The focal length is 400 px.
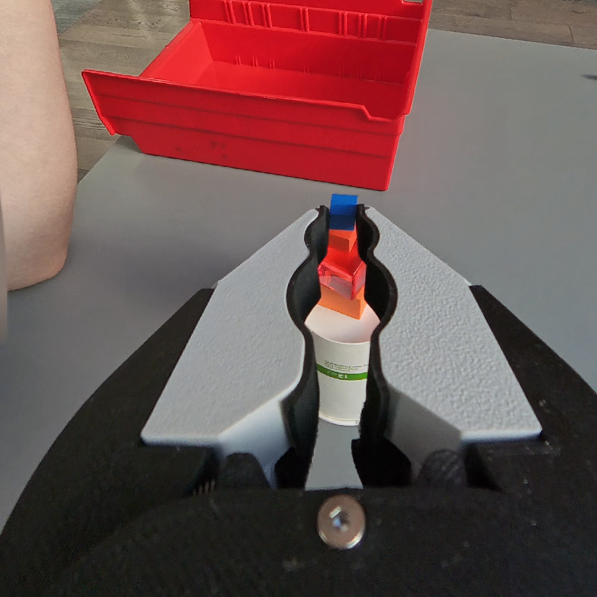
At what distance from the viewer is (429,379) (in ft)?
0.24

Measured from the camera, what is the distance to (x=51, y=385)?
0.32 m

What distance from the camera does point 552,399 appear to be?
0.07m

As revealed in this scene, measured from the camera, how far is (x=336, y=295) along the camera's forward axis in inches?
7.61

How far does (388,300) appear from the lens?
0.303ft

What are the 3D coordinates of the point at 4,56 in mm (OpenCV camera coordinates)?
(-158, -135, 224)

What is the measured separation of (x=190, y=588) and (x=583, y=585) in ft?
0.14

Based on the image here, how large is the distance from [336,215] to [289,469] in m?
0.19

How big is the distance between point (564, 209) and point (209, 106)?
341 mm

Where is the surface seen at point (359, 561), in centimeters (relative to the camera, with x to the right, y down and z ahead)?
(0.8, 3.0, 5.1)

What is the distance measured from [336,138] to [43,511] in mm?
318

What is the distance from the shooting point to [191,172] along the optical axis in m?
0.41

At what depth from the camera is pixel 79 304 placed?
13.78 inches

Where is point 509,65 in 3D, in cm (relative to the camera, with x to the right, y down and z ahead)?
(28.2, -31.2, 45.8)

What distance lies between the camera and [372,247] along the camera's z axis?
107 millimetres

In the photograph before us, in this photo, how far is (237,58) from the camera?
19.32 inches
